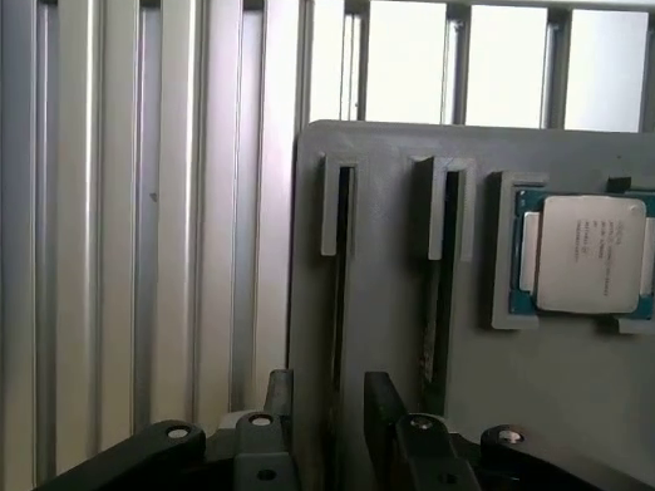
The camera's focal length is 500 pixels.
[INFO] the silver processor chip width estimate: 1.5 in
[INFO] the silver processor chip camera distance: 6.9 in
